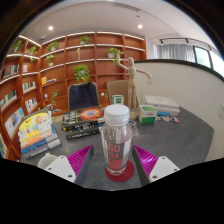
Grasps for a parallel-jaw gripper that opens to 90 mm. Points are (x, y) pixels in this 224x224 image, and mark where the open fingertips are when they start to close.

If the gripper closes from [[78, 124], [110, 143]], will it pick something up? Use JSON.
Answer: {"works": false, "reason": "misses"}

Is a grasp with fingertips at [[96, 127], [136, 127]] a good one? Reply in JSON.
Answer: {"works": true}

